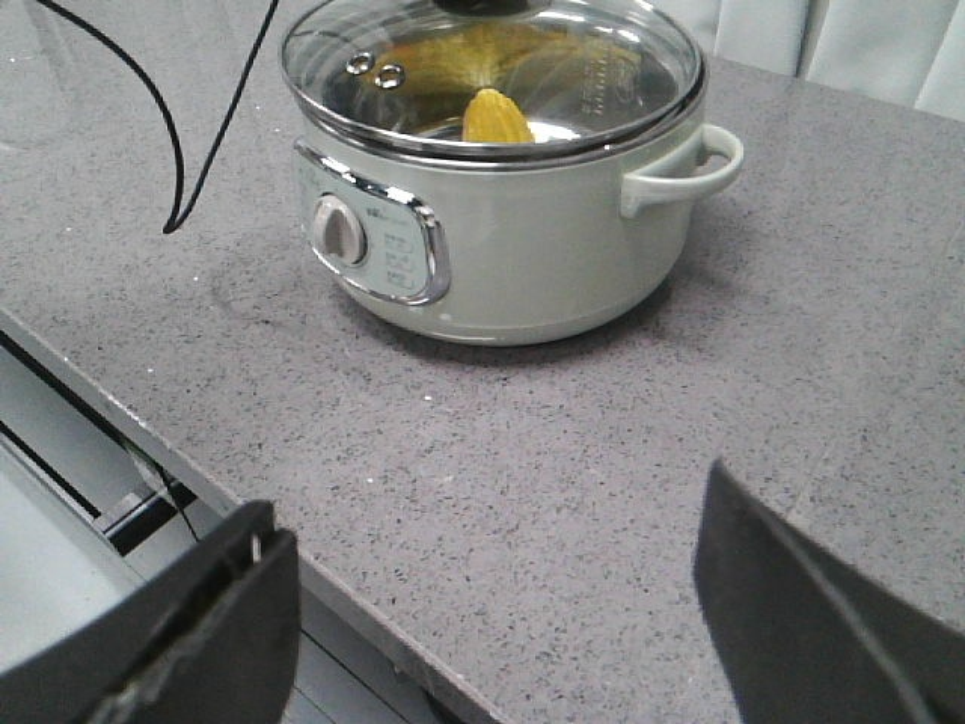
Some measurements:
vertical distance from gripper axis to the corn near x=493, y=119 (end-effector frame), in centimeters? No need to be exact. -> 4 cm up.
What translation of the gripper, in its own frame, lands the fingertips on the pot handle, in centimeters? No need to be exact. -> 8 cm to the right, 1 cm up and 27 cm forward.
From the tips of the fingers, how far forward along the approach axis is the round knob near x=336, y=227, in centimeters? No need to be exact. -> 29 cm.
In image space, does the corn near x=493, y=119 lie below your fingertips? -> No.
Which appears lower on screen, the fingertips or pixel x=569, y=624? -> Pixel x=569, y=624.
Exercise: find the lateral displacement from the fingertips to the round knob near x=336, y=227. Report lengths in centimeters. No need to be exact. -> 8 cm to the left.
